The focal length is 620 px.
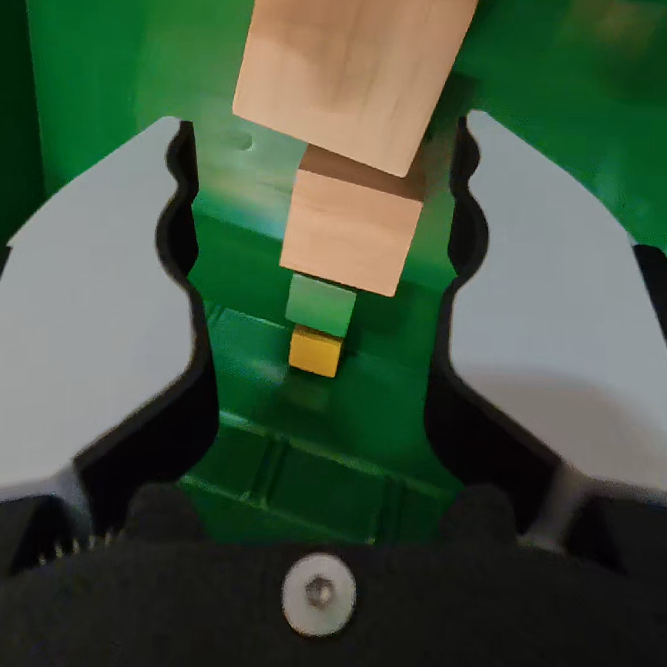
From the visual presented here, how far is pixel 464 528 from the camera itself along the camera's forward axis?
0.06 meters

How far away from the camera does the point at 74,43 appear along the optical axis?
21.0 centimetres

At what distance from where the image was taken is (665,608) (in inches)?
2.21

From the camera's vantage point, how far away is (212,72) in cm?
20.6

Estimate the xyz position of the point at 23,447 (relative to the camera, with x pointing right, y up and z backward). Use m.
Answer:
(-0.033, -0.010, -0.070)

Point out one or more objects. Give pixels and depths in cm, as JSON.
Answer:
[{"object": "small yellow cube", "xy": [315, 352], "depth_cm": 26.3}, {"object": "green cube", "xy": [321, 301], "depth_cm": 23.4}, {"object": "smaller wooden cube", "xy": [347, 226], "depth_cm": 18.8}, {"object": "large plain wooden cube", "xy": [347, 49], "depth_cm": 13.9}]

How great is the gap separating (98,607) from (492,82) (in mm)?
178

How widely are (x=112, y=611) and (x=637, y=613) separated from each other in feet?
0.14

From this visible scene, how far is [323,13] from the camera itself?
0.13m

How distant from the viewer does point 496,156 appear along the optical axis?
106 millimetres

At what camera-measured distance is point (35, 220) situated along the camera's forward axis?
0.312 ft

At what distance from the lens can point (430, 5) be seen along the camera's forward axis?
126mm

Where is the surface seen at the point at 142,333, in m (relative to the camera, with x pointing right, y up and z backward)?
(-0.024, 0.001, -0.080)
